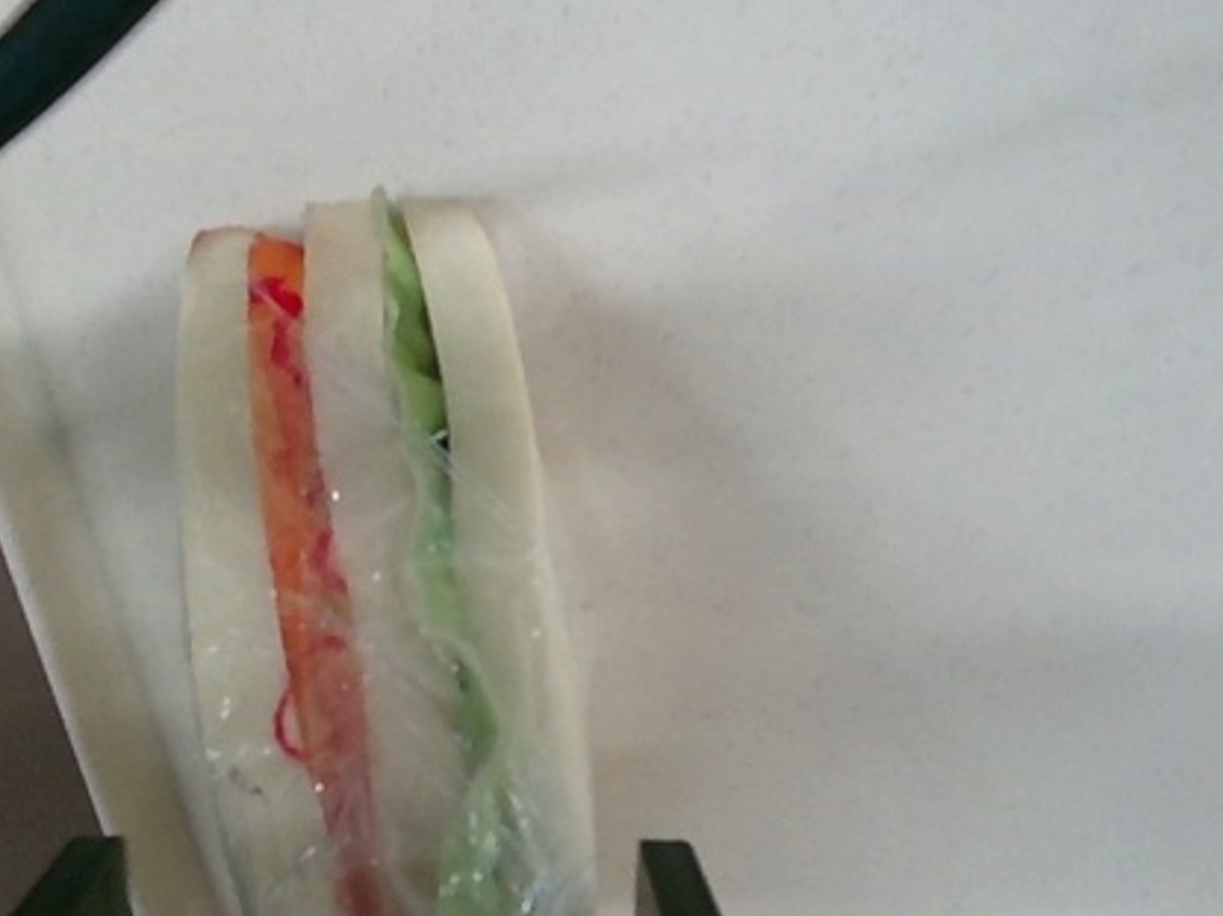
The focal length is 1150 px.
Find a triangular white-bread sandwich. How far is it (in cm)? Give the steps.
Pixel: (396, 761)
Edges: (202, 726), (571, 686)
Apparent size = sqrt((571 - 202)^2 + (726 - 686)^2) = 371 px
Real size ≈ 4.8 cm
Depth = focal length * real size / apparent size = 1150 * 4.8 / 371 = 14.9 cm
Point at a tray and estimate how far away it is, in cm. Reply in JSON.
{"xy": [926, 154], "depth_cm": 16.6}
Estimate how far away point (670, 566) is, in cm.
19.4
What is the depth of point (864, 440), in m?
0.18
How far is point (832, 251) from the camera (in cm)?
17.3
